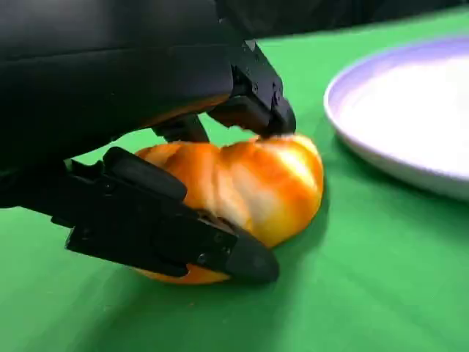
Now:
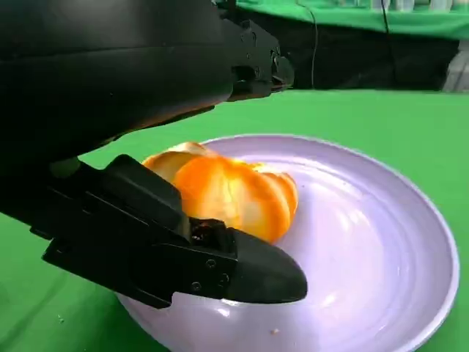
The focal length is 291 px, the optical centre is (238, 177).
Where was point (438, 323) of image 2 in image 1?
out of view
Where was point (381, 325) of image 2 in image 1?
out of view
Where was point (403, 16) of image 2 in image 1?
out of view
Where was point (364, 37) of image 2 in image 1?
out of view
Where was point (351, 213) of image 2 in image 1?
out of view
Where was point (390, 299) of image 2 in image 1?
out of view
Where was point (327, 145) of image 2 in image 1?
out of view
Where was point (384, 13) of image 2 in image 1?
out of view
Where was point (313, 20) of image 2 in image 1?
out of view
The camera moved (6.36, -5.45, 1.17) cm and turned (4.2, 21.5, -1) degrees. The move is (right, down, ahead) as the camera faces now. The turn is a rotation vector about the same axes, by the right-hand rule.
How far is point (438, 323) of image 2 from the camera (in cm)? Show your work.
In image 1: out of view, so can't triangulate
Depth ~ 11.6 cm
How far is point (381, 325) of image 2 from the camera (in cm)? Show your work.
In image 1: out of view, so can't triangulate
Depth ~ 13.1 cm
